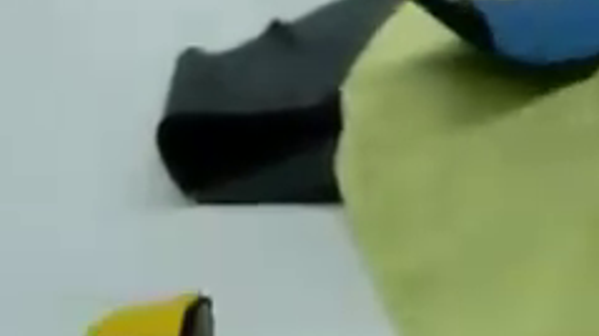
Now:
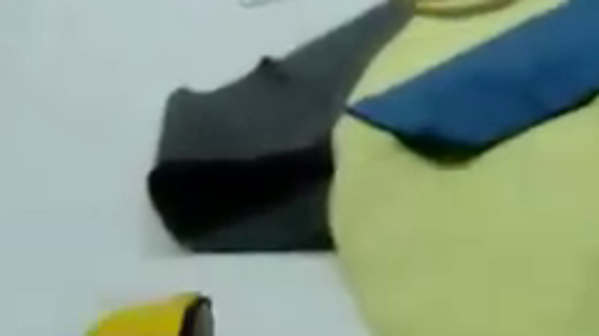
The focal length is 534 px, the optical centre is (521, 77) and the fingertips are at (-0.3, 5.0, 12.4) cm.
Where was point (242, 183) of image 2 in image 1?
[250, 138]
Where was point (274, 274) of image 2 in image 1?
[281, 226]
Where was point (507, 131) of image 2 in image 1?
[514, 98]
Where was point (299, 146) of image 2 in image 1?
[307, 104]
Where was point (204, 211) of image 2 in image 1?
[212, 165]
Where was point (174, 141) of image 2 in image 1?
[183, 96]
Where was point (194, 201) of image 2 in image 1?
[202, 155]
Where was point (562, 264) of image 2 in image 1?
[565, 226]
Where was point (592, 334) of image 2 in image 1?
[593, 293]
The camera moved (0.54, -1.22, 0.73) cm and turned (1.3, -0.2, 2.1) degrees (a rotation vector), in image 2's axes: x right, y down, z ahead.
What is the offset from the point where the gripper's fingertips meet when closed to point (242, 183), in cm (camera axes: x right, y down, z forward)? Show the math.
In image 1: (250, 138)
Lens distortion: too large to triangulate
Estimated depth ≈ 25.3 cm
Right of the camera ≈ -14.9 cm
Down from the camera ≈ 5.7 cm
From the fingertips = (right, down, depth) - fingertips = (-14.9, 5.7, 25.3) - (-0.3, 5.0, 12.4) = (-14.6, 0.7, 12.9) cm
Would the fingertips close on that exact spot? no
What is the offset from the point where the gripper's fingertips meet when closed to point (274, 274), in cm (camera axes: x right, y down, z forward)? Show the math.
In image 1: (281, 226)
Lens distortion: too large to triangulate
Estimated depth ≈ 22.4 cm
Right of the camera ≈ -11.9 cm
Down from the camera ≈ 9.5 cm
From the fingertips = (right, down, depth) - fingertips = (-11.9, 9.5, 22.4) - (-0.3, 5.0, 12.4) = (-11.6, 4.5, 10.0) cm
Would the fingertips close on that exact spot? no
